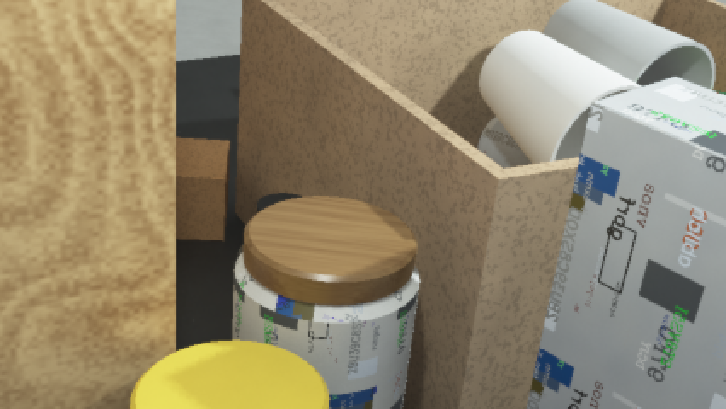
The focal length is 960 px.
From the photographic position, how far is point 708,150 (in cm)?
33.5

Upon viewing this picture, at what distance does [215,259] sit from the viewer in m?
0.67

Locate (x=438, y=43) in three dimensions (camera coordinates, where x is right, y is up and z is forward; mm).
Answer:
(59, 124, 738)

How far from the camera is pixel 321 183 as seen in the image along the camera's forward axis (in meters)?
0.59

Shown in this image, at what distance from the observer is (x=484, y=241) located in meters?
0.44

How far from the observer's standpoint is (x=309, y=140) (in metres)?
0.60

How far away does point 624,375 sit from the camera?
0.39 metres

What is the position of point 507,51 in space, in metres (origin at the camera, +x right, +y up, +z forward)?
(0.095, 0.101, 0.627)

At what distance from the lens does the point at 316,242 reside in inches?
16.71

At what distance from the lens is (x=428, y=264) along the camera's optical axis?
49.2 centimetres

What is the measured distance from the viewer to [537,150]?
584 mm
